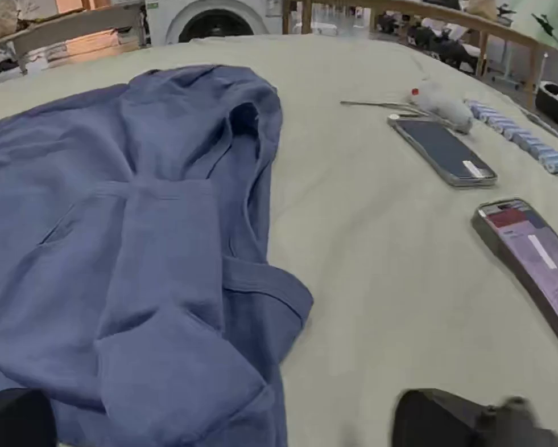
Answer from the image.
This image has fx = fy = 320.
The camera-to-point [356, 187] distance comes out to 269 millimetres.
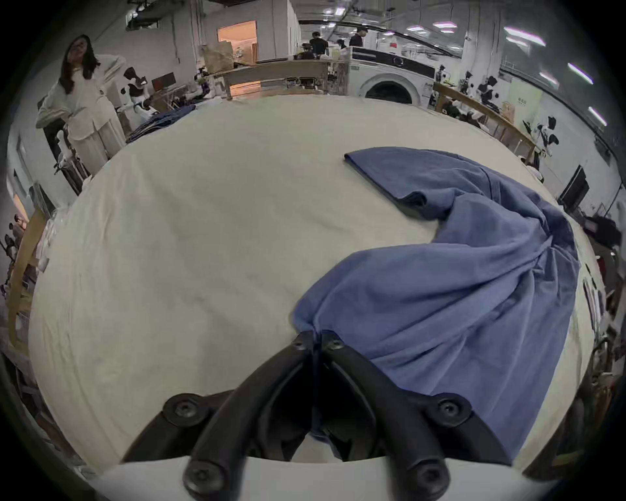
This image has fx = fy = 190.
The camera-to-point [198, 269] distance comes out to 136 millimetres.
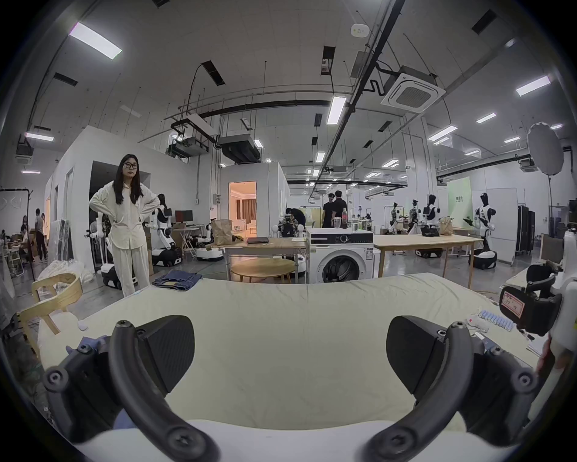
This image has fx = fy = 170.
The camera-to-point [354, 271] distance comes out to 1500 millimetres.
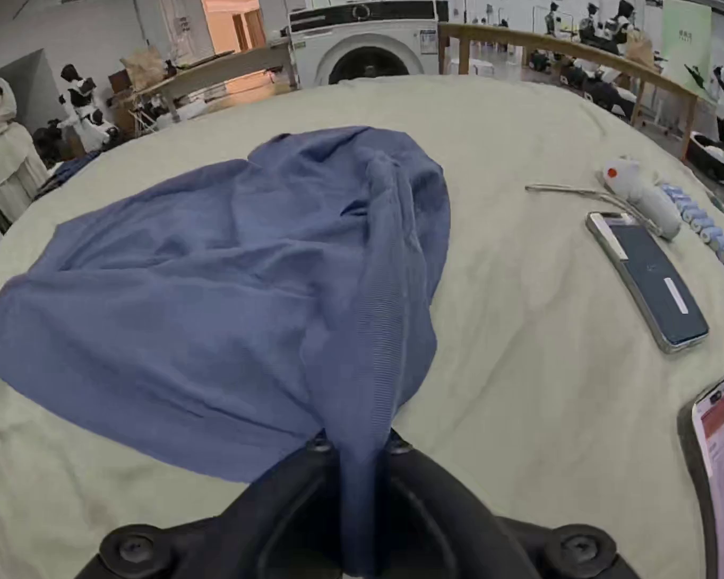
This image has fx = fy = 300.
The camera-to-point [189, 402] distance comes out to 138 millimetres.
